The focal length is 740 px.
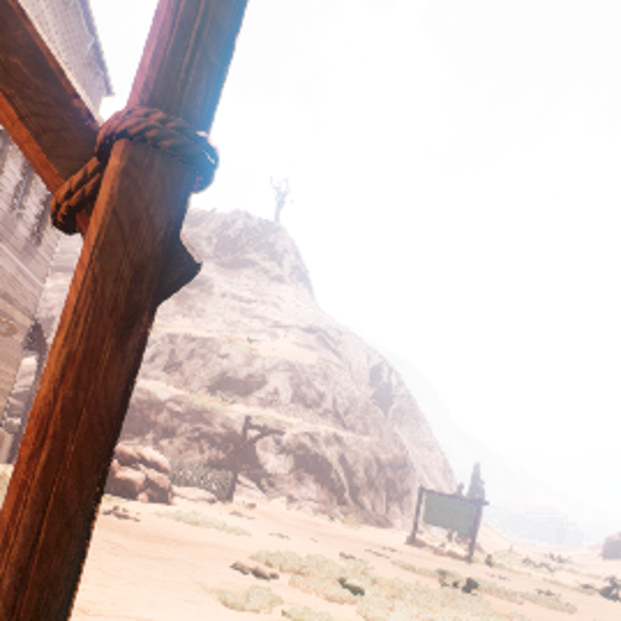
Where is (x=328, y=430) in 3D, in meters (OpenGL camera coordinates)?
(0.77, -5.41, -33.07)

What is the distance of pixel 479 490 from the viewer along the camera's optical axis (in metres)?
35.9

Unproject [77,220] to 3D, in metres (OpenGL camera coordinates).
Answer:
(-0.44, 0.17, -1.39)

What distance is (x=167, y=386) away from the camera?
31.4m

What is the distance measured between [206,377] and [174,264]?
1342 inches

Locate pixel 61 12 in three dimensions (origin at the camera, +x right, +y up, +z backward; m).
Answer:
(-5.57, 6.61, -16.40)

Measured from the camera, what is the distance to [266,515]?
76.5 feet

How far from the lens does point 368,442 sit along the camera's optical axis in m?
34.4

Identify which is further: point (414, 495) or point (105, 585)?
point (414, 495)

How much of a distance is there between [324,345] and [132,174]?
44805 millimetres

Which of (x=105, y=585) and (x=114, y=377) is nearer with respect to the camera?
(x=114, y=377)

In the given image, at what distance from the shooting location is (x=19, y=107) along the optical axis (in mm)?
1346

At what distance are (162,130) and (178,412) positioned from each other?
29441 mm

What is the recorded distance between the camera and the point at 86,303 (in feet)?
3.91

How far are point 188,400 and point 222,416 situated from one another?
1.65 meters

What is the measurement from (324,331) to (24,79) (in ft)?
155

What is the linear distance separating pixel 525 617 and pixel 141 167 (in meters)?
14.4

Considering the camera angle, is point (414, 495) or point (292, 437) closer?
point (292, 437)

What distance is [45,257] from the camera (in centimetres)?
1965

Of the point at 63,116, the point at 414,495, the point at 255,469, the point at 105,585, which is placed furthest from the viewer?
the point at 414,495

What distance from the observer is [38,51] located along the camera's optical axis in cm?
137

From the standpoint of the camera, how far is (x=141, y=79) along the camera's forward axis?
50.2 inches

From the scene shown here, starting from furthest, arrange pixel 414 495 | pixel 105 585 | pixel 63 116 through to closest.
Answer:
pixel 414 495, pixel 105 585, pixel 63 116
